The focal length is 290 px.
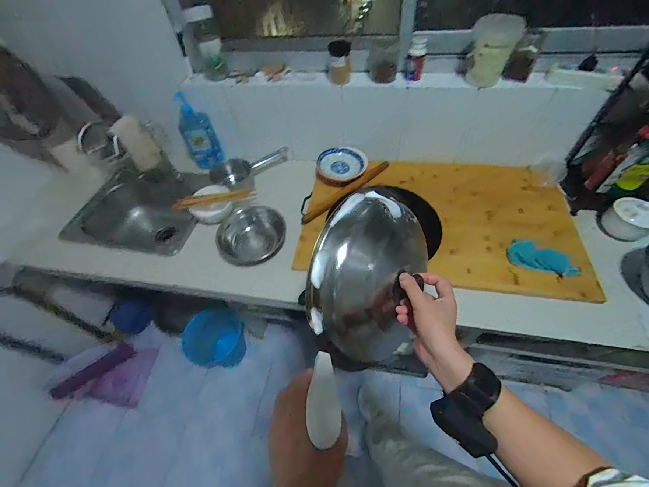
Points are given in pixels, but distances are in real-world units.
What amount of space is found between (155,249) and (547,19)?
5.264 ft

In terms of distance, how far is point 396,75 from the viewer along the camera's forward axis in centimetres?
90.3

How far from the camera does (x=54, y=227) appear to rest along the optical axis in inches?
43.55

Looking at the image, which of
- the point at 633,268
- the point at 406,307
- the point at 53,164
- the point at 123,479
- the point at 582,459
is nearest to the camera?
the point at 582,459

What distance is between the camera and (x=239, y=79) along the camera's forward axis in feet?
3.240

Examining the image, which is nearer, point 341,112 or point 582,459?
point 582,459

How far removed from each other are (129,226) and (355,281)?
1.122 metres

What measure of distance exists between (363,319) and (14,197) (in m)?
1.325

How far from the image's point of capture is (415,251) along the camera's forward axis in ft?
1.570

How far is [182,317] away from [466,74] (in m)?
1.645

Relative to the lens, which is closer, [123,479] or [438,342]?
[438,342]

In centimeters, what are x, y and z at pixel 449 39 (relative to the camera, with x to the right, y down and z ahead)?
(36.6, -60.0, 84.9)

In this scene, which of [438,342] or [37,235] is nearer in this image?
[438,342]

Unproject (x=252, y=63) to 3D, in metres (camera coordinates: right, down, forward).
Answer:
(-0.240, -0.596, 0.958)

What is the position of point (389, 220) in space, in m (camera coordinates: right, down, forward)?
(0.100, -0.035, 0.443)

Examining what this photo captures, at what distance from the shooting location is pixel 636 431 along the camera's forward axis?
1.156 m

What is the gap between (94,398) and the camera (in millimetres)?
1283

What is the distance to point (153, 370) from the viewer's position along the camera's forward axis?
4.578 feet

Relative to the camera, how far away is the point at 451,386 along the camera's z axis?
354mm

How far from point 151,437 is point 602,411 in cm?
192.4

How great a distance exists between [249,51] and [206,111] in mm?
256

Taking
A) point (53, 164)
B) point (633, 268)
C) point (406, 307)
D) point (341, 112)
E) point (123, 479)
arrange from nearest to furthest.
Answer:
point (406, 307)
point (633, 268)
point (341, 112)
point (53, 164)
point (123, 479)

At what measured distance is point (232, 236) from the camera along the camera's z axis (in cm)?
87.2
